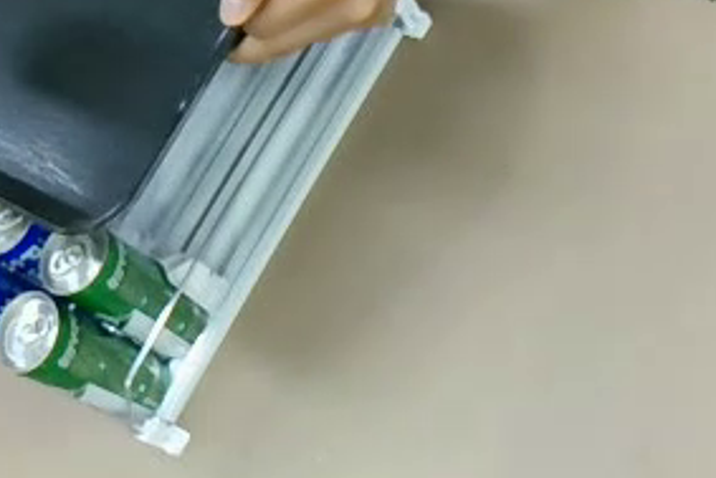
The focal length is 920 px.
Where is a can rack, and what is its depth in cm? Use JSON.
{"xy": [226, 188], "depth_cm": 69.7}
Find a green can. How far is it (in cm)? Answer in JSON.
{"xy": [51, 340], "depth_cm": 52.7}
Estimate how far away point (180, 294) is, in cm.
63.1
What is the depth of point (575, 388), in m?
0.558
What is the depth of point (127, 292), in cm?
56.4
